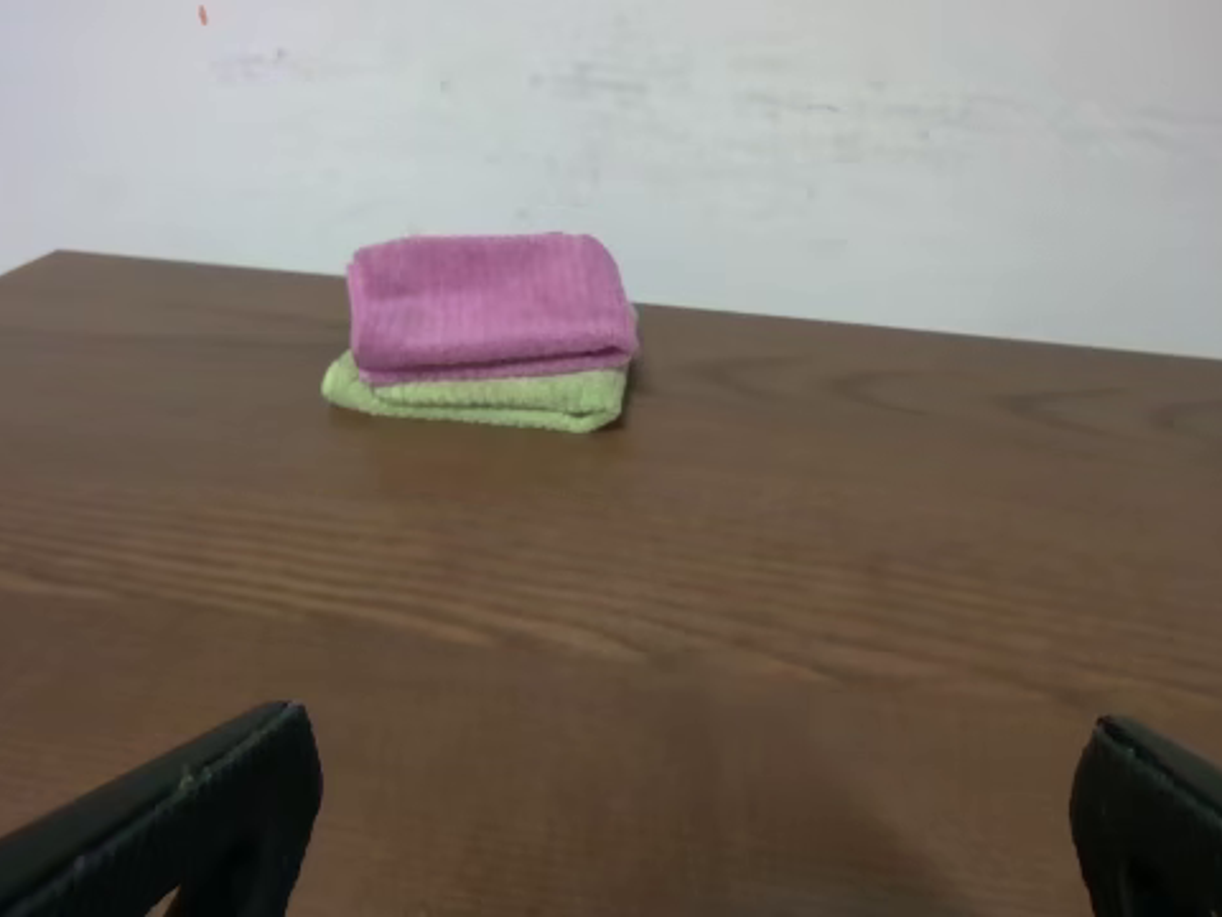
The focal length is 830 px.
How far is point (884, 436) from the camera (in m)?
0.481
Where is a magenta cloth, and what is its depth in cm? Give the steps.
Position in the image: (477, 306)
Endpoints: (351, 313), (626, 298)
Size in the image = sqrt((626 - 351)**2 + (313 - 298)**2) = 275 px
True size ~ 15.3 cm
Depth = focal length * true size / size in the image = 830 * 15.3 / 275 = 46.2 cm
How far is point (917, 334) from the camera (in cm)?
61.0
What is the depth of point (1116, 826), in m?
0.087
